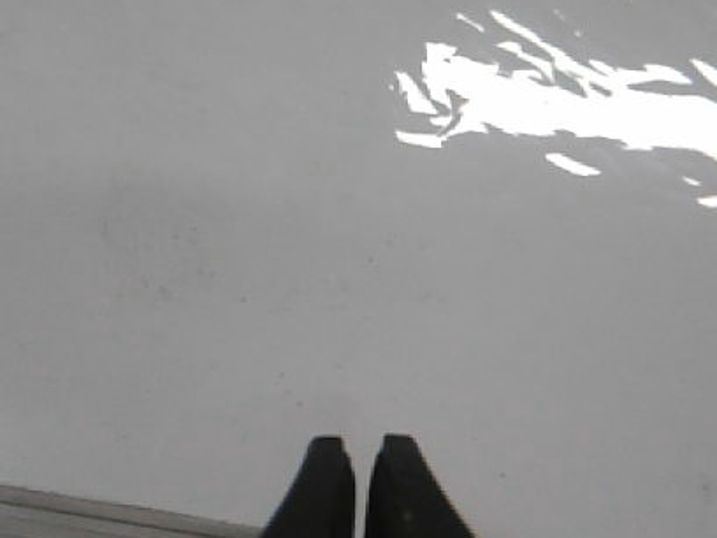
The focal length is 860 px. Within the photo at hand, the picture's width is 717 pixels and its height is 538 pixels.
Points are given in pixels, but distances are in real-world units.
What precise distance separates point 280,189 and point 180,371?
0.039 metres

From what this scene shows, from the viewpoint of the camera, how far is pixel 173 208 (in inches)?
6.47

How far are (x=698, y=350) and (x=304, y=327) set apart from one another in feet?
0.241

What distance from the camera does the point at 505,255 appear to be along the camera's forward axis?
16.4 centimetres

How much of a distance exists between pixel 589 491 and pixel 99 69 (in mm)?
121

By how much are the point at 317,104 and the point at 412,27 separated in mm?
25

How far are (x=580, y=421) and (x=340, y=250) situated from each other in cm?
5.4

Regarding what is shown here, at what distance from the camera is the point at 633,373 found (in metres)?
0.161

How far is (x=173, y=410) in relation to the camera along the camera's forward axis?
158 mm

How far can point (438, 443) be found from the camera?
160mm

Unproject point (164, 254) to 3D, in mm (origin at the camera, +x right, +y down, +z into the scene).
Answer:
(-36, -3, 163)

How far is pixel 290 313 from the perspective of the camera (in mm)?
161

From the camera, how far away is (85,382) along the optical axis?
0.520ft

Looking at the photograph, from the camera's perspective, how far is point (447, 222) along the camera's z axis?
16.5cm

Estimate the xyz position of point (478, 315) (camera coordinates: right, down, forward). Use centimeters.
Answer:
(2.3, 0.9, 16.2)

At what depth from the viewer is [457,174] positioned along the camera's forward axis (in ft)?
0.545

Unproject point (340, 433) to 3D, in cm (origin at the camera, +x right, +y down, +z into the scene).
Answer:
(-0.3, 3.0, 15.9)

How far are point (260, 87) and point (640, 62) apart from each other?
0.076 meters
